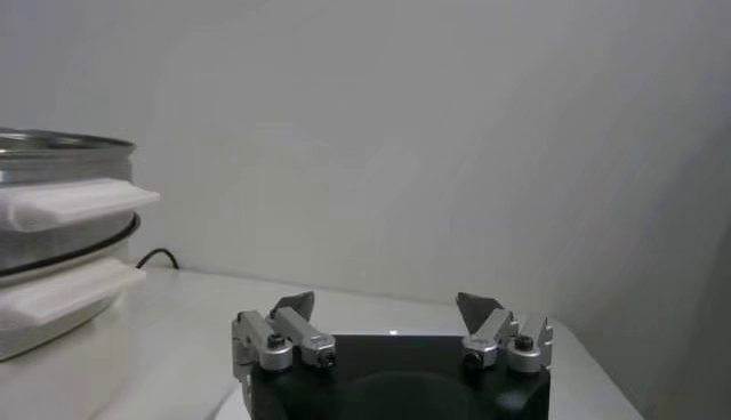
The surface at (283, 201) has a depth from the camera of 58.4 centimetres.
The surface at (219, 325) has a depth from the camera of 46.3 centimetres.
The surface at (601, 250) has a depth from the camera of 53.7 centimetres.
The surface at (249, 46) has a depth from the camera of 55.2 centimetres.
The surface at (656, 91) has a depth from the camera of 48.8 centimetres.
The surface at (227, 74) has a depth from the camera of 56.2 centimetres.
